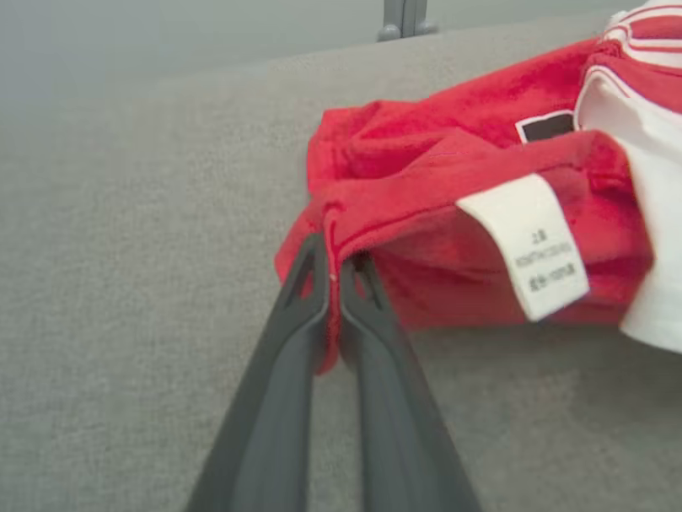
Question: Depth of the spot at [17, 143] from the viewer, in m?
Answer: 0.268 metres.

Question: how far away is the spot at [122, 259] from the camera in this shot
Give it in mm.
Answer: 193 millimetres.

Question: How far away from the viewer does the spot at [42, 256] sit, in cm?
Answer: 19.8 centimetres.

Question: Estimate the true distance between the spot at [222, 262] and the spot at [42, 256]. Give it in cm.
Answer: 9.6 centimetres.

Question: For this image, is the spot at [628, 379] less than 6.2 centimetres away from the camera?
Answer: No.

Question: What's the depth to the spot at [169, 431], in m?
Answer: 0.147 metres.

